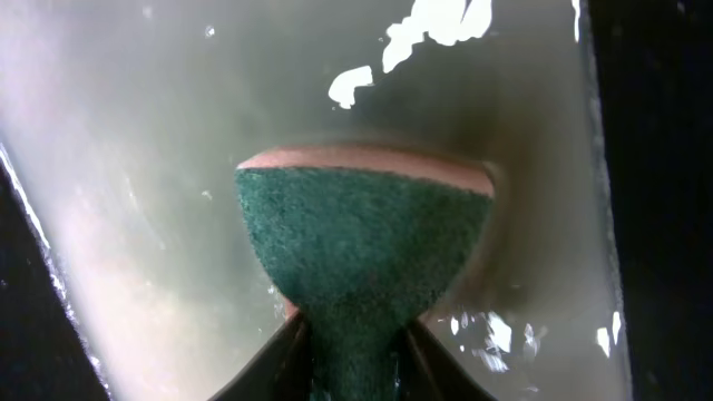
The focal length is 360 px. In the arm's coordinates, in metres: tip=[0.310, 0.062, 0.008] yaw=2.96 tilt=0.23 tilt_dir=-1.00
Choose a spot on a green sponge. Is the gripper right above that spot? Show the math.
Green sponge: at (364, 234)
Spot straight below the gripper: (352, 331)
Offset right in the picture: about 0.005 m
Offset up in the picture: about 0.033 m
Picture right, in the arm's axes = (cos(yaw), sin(yaw)) = (cos(2.96), sin(2.96)) = (-0.984, 0.181)
Picture up, in the arm's axes = (-sin(yaw), cos(yaw)) = (-0.181, -0.984)
Move = offset right * picture right + offset up * picture up = 0.005 * (-0.984, 0.181) + 0.033 * (-0.181, -0.984) = (-0.011, -0.032) m
Goal = tip + move = (0.310, 0.062) + (-0.011, -0.032) = (0.299, 0.030) m
Distance to move = sqrt((-0.011)^2 + (-0.032)^2) = 0.034 m
Lined up (within 0.02 m)? 0.034 >= 0.02, so no
